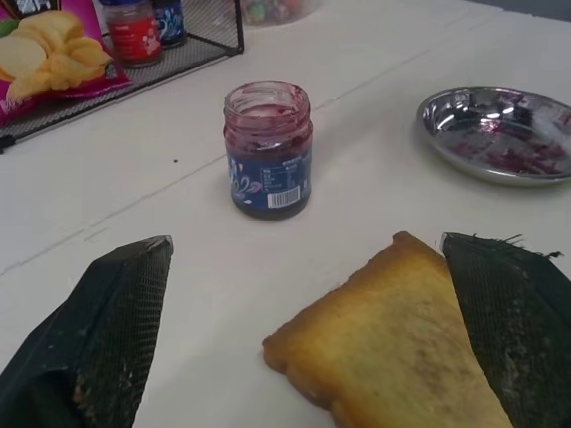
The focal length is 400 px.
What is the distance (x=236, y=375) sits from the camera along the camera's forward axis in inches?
7.53

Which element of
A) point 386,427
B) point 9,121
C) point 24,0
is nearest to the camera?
point 386,427

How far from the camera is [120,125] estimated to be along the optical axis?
371 mm

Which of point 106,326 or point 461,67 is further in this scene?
point 461,67

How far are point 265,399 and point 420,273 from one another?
102 millimetres

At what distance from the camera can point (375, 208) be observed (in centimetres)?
28.0

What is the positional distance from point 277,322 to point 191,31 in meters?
0.467

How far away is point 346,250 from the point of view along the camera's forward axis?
0.824ft

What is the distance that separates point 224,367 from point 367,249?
4.44 inches

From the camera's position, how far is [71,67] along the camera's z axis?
0.367 meters

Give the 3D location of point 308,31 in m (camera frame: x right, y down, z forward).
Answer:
(0.031, -0.248, 0.535)

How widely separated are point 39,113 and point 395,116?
1.134 ft

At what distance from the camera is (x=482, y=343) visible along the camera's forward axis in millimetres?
84

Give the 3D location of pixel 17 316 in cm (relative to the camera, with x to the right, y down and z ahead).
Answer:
(-15.2, 5.8, 21.8)

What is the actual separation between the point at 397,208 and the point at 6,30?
346mm

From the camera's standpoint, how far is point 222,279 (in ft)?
0.772

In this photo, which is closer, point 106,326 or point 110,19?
point 106,326

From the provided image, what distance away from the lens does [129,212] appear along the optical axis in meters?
0.280

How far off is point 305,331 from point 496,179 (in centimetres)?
18.6

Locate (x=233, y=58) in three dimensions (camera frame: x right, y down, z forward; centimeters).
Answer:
(-6.3, -19.0, 47.9)

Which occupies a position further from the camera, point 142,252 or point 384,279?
point 384,279

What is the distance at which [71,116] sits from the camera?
0.375m

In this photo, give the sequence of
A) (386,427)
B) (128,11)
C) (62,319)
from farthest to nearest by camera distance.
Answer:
(128,11) → (386,427) → (62,319)
